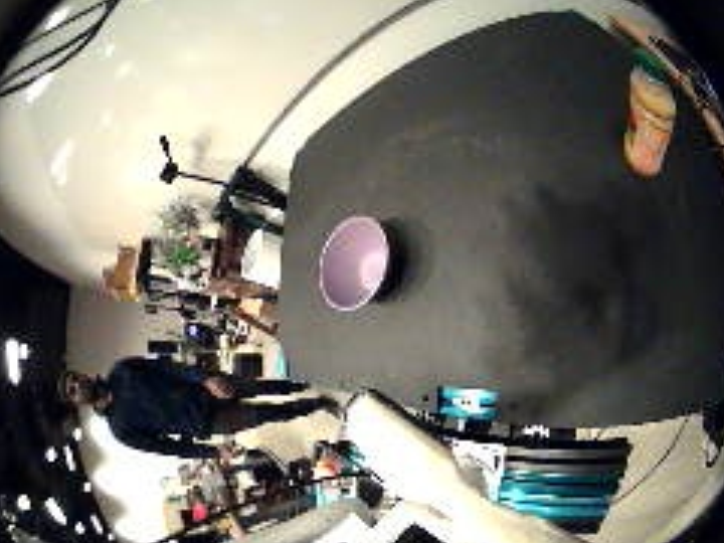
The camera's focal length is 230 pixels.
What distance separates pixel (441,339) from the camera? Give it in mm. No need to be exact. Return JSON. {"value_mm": 349}
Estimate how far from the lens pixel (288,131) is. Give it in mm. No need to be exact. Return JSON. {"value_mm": 848}
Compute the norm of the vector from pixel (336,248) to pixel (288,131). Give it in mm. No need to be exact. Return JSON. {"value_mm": 691}
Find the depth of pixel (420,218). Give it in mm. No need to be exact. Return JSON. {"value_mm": 427}
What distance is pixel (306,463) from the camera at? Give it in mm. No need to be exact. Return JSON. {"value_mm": 1747}
